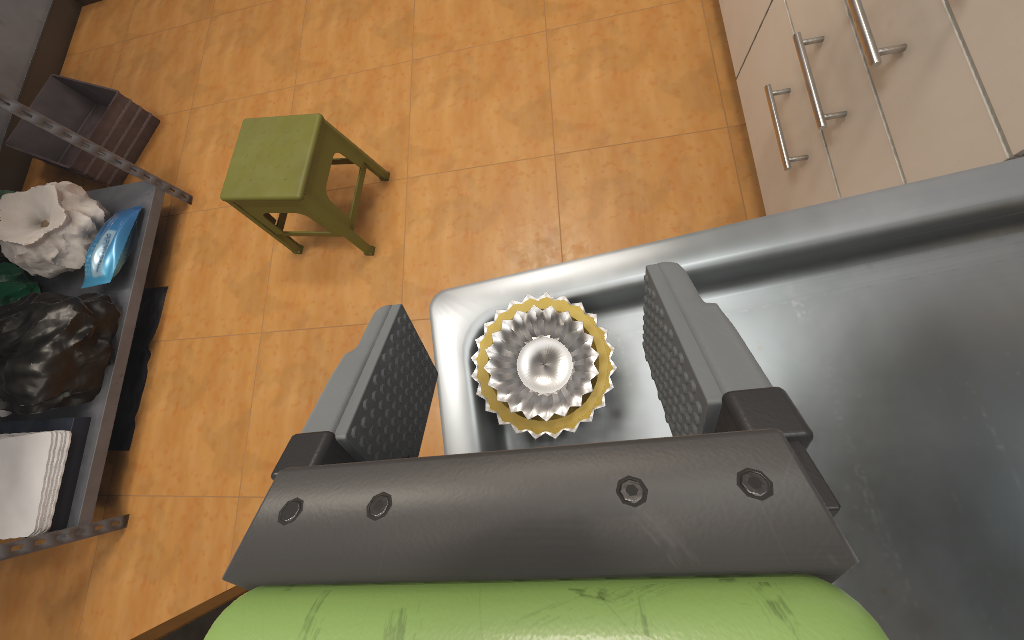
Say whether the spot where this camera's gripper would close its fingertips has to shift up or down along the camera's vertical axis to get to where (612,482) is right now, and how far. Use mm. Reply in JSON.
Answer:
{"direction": "down", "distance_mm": 24}

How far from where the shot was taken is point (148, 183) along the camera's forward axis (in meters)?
1.280

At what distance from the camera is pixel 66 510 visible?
1.020m

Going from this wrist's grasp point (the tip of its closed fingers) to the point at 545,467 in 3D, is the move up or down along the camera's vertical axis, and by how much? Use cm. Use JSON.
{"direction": "down", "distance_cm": 2.3}

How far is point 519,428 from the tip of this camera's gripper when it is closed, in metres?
0.052

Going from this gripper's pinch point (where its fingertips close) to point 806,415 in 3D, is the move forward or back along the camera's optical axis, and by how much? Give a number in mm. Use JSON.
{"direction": "forward", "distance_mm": 25}

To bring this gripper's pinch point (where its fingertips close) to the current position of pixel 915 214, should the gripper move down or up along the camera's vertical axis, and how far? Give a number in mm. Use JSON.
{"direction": "up", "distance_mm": 46}

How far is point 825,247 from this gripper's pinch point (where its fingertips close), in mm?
137

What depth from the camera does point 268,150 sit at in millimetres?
949

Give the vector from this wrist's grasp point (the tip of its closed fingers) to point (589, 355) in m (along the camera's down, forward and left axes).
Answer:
(0.013, 0.028, -0.028)

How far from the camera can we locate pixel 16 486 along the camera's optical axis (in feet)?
3.293

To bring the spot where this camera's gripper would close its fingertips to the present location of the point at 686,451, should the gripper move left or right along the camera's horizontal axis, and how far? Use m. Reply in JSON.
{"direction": "right", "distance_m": 0.023}

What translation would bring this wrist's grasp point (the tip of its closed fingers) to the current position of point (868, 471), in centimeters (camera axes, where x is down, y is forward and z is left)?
(5.9, 1.6, -13.9)

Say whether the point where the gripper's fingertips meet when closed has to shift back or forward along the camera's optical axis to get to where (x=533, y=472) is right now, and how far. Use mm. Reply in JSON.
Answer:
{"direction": "back", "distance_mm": 68}

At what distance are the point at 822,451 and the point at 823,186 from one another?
0.753 meters

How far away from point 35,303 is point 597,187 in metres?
1.656

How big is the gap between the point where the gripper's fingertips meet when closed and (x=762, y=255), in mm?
112

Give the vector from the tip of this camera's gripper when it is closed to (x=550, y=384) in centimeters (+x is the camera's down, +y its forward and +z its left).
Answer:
(2.8, 4.1, -1.3)

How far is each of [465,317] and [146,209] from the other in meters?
1.679

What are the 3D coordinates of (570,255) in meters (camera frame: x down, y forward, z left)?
(-0.185, 1.042, -0.168)
